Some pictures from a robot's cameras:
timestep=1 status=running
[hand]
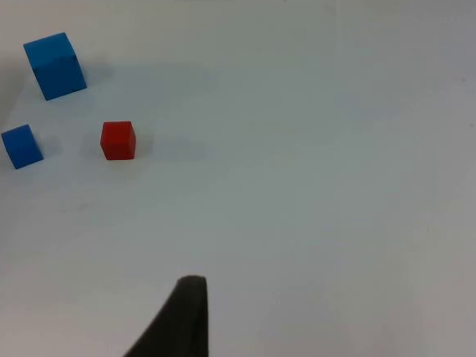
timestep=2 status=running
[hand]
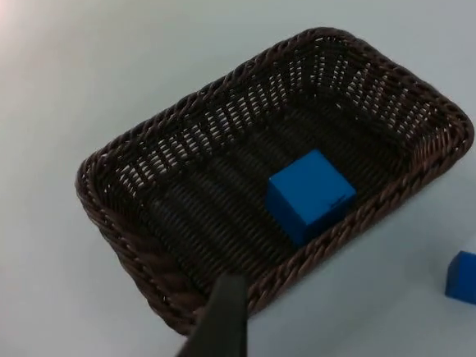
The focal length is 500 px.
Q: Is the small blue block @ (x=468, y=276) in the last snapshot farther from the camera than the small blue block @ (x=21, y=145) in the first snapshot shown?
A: nope
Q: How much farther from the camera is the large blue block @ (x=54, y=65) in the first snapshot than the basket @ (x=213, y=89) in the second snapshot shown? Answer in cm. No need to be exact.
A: 11cm
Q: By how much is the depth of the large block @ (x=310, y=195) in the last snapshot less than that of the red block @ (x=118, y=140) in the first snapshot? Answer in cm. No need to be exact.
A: 12cm
